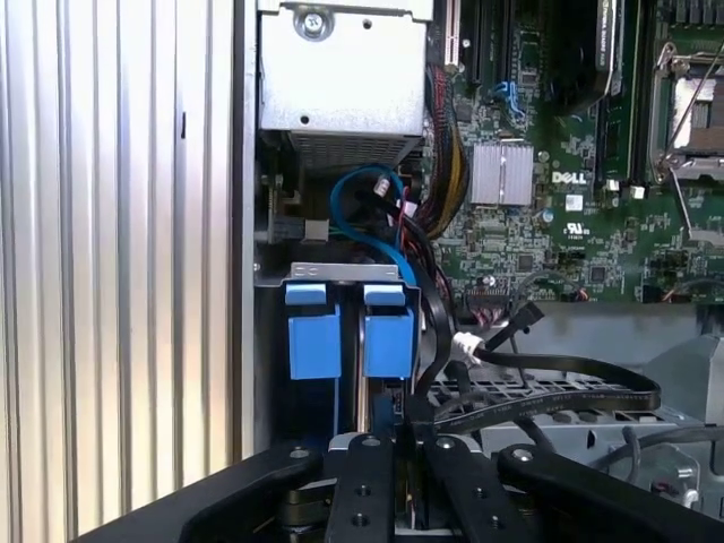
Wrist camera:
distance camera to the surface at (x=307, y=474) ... 0.106 m
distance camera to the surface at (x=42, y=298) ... 0.323 m
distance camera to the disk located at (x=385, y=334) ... 0.186 m
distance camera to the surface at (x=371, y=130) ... 0.170 m
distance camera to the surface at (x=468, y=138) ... 0.317 m
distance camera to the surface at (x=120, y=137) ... 0.319 m
